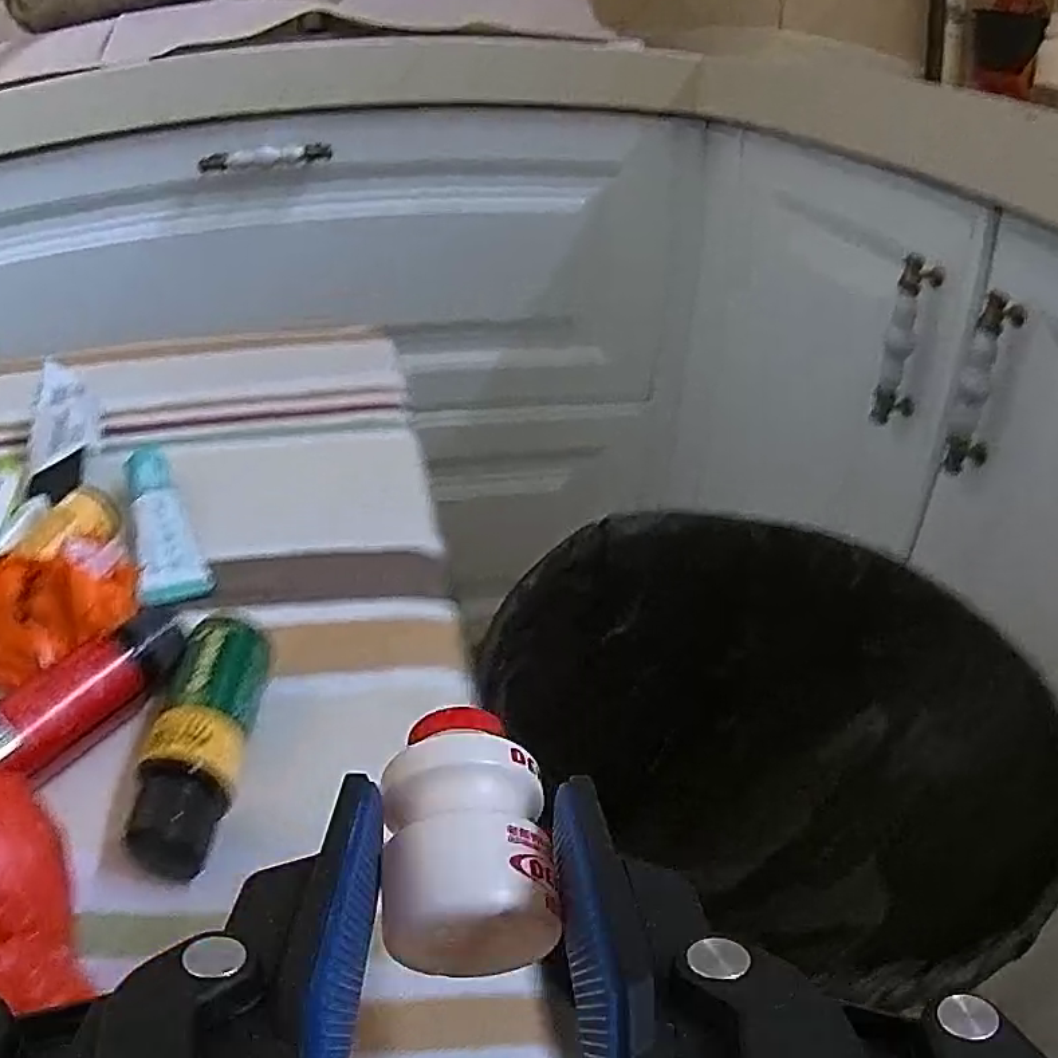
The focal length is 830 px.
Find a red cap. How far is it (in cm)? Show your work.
Pixel: (455, 724)
Endpoints: (412, 728), (499, 720)
Apparent size = √((499 − 412)² + (728 − 720)²) = 87 px
Actual size ≈ 1.4 cm
Depth = focal length × actual size ÷ apparent size = 830 × 1.4 ÷ 87 = 13.4 cm
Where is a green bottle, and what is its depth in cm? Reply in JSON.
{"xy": [199, 740], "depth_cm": 17.3}
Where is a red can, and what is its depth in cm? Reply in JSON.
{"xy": [65, 700], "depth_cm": 18.6}
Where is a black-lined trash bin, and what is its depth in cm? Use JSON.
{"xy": [790, 751], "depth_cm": 43.7}
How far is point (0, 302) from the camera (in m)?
0.658
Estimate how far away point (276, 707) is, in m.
0.211
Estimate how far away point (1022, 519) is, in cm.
40.1
